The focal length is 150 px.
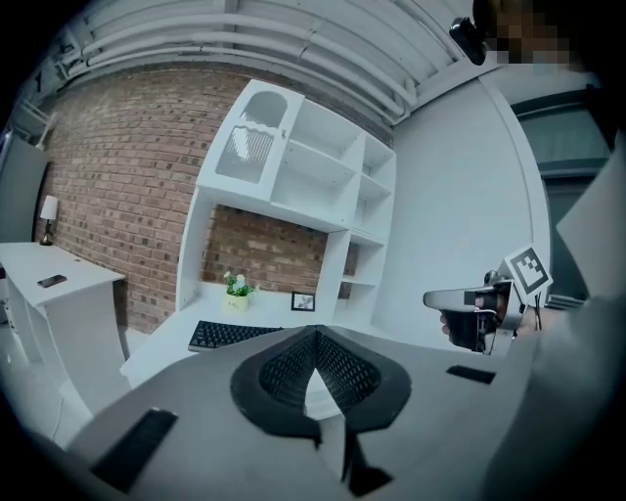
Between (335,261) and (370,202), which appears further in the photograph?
(370,202)

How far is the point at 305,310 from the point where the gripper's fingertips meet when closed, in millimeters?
809

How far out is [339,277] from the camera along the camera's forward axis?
72.9 cm

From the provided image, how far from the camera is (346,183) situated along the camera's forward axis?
32.00 inches

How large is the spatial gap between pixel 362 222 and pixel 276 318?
850mm

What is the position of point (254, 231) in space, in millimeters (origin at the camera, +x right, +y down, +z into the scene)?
(-351, -120, 846)

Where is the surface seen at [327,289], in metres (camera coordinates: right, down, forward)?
(0.078, 0.214, 0.816)

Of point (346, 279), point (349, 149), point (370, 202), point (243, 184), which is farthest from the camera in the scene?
point (370, 202)

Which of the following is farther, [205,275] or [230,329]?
[205,275]

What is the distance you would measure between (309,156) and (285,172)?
0.671 feet

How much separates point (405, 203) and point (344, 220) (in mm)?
769

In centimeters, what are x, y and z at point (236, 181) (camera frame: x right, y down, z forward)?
(-30.0, -27.3, 50.6)

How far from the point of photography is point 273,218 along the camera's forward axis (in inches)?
34.77

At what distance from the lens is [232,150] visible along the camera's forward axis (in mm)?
493

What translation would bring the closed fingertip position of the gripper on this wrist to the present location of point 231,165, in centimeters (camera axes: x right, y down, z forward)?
(-33.7, -39.8, 38.9)

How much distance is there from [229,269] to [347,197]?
2.625ft

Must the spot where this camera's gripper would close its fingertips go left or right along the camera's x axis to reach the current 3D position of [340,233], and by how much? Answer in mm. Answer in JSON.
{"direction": "right", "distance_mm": 144}

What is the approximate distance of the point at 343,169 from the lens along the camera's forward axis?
73.6cm

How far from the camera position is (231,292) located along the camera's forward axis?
0.62 meters

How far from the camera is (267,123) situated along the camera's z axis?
530mm

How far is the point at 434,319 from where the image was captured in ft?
2.50

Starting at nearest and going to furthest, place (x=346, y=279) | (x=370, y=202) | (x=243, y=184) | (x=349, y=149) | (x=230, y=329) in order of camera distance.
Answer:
1. (x=230, y=329)
2. (x=243, y=184)
3. (x=346, y=279)
4. (x=349, y=149)
5. (x=370, y=202)

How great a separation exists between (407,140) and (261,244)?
5.445 ft

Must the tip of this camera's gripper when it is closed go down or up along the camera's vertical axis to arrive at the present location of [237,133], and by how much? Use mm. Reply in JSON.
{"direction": "up", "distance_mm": 559}

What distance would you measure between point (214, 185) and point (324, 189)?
64.8cm

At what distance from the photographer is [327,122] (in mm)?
724

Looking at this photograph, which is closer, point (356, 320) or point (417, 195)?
point (356, 320)
